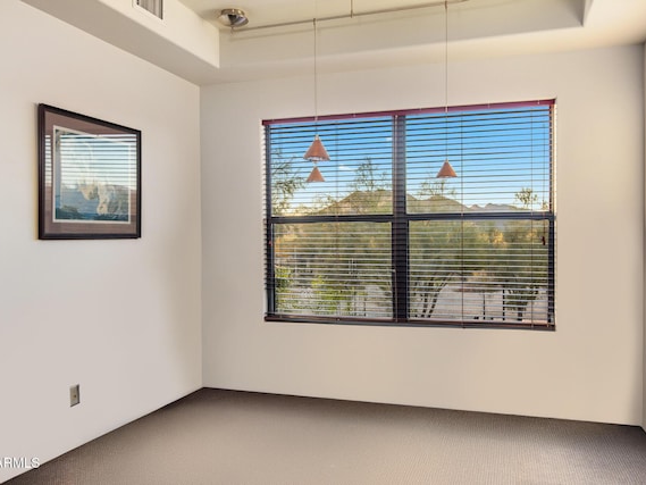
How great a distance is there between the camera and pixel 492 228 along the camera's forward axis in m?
4.00

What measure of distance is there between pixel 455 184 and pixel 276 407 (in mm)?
2097

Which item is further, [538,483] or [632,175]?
[632,175]

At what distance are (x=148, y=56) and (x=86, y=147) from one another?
2.79 ft

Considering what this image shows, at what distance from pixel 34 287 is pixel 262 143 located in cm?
208

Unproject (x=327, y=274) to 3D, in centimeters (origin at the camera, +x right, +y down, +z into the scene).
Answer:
(4, 25, 438)

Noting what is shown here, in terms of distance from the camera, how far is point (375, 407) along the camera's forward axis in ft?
13.5

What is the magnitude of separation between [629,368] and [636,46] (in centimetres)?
211

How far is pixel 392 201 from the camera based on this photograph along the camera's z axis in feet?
13.9

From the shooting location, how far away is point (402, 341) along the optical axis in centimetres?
414

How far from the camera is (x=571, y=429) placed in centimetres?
364

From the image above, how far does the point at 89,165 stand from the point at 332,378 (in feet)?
7.59

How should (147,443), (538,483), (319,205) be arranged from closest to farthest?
(538,483)
(147,443)
(319,205)

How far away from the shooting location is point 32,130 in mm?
3054

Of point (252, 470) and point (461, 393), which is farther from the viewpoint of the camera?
point (461, 393)

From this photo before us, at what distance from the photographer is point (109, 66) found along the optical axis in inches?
143

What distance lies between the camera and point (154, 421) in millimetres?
3844

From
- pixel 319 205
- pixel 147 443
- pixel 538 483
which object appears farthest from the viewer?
pixel 319 205

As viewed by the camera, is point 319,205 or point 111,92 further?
point 319,205

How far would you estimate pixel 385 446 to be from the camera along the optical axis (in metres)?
3.39

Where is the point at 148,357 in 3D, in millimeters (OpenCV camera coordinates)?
(-1253, 822, 4012)

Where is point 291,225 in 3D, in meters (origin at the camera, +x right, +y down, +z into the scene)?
(-0.25, -0.14, 4.47)

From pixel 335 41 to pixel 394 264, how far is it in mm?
1655
